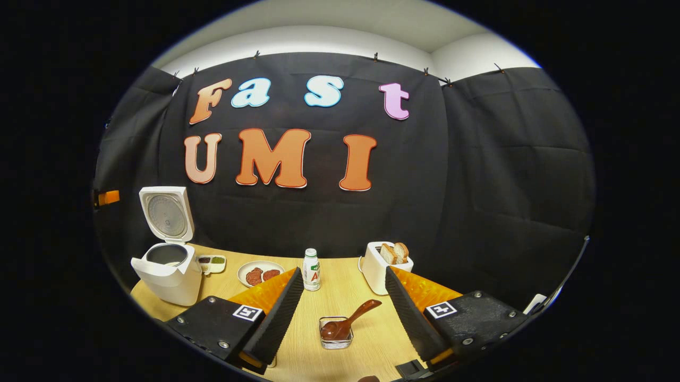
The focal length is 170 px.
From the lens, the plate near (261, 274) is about 542 millimeters away.
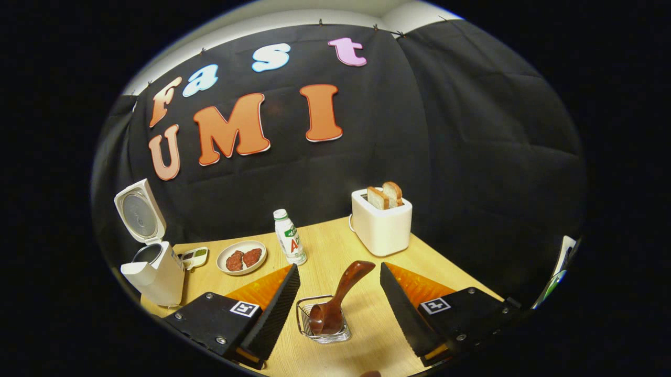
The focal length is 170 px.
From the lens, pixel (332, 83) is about 592 millimeters away.
